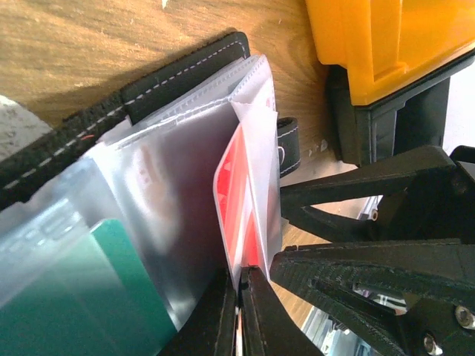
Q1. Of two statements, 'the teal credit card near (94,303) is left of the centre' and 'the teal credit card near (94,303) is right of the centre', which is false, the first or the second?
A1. the second

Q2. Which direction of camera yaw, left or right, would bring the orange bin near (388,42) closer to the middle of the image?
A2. right

